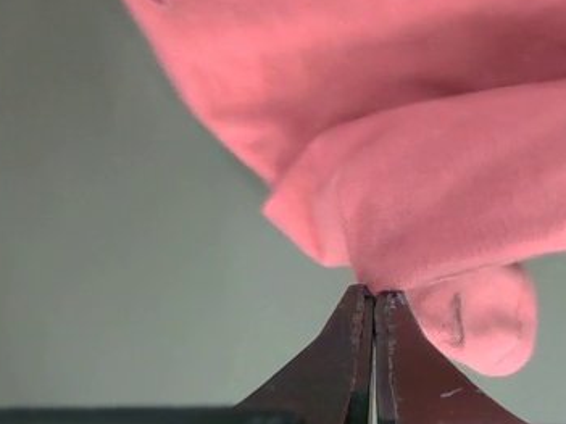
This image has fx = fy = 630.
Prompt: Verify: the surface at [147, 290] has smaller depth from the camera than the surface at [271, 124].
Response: No.

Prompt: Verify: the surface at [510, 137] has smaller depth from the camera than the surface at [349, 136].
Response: Yes.

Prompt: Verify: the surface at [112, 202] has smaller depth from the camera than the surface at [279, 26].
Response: No.

